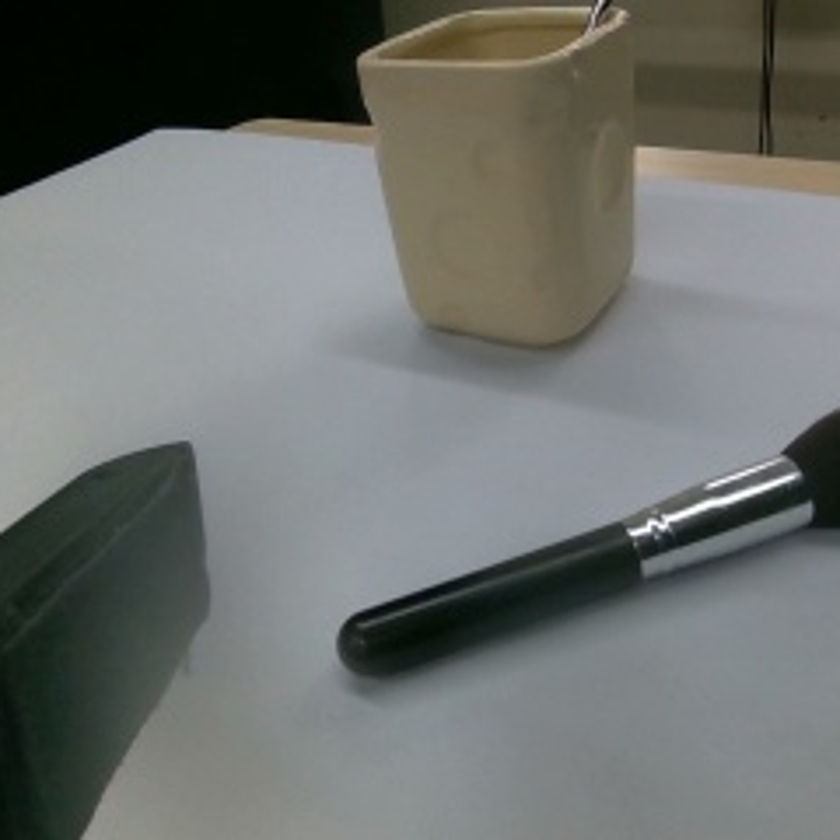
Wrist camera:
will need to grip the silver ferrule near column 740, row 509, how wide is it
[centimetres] 2 cm
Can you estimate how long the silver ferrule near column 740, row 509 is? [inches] 2 in
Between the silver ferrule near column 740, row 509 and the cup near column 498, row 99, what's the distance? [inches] 6 in
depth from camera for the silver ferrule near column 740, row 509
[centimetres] 20 cm
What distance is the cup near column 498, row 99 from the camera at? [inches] 9 in
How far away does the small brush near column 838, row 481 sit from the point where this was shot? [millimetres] 203 mm
